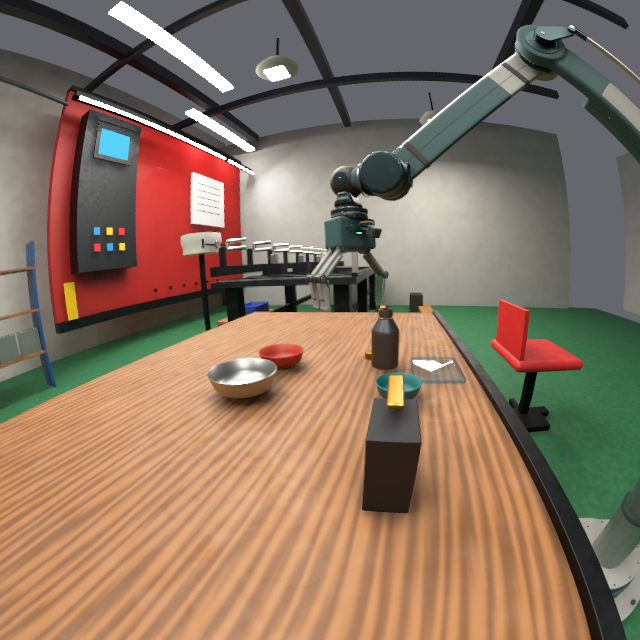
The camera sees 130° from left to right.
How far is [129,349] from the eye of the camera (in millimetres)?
3530

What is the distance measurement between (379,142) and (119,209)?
564.3 centimetres

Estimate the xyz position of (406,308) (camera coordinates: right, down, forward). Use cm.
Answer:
(187.4, -24.9, 592.6)

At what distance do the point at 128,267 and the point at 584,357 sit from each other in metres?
6.165

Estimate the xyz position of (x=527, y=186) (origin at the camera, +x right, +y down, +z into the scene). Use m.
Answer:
(4.973, -3.200, 4.958)

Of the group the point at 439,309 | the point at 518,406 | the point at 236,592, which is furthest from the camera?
the point at 439,309

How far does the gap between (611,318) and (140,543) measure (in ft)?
25.327

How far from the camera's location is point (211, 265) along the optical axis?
231.41 inches

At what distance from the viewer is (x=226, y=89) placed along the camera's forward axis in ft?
11.316

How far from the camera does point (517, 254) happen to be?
17.726 feet

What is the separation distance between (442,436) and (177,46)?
4.628 metres

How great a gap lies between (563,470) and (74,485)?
1888mm

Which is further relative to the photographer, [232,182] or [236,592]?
[232,182]

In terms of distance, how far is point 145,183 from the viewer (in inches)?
148.03

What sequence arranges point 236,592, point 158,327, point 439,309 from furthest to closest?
point 439,309 → point 158,327 → point 236,592

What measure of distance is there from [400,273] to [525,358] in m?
5.165

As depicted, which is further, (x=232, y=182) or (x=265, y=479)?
(x=232, y=182)

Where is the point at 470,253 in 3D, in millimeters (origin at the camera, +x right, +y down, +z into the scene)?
(3449, -1524, 5727)

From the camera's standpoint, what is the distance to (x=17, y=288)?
88.60 inches

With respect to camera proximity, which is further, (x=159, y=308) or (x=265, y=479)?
(x=159, y=308)

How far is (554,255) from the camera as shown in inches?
201.08

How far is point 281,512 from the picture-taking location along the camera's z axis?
0.994ft

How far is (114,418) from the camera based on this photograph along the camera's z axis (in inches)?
19.65
